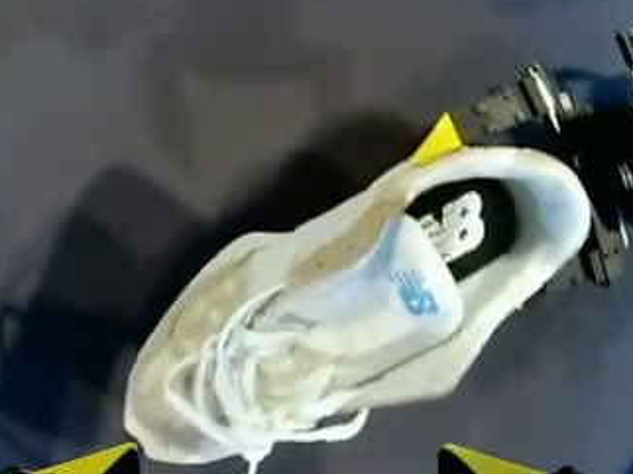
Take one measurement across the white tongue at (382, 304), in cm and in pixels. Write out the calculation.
Real span ~ 7.2 cm
Endpoints: (315, 351), (443, 263)
Span in pixels = sqrt((443 - 315)**2 + (351 - 263)**2) = 155 px
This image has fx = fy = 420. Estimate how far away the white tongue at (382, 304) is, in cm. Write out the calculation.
Distance = focal length * real span / span in pixels = 420 * 7.2 / 155 = 19.5 cm
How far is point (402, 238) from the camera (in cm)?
17.5
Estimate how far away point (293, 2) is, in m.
0.236
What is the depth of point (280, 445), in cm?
29.4
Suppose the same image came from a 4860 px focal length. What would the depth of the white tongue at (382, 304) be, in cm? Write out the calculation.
Distance = focal length * real span / span in pixels = 4860 * 7.2 / 155 = 225.8 cm
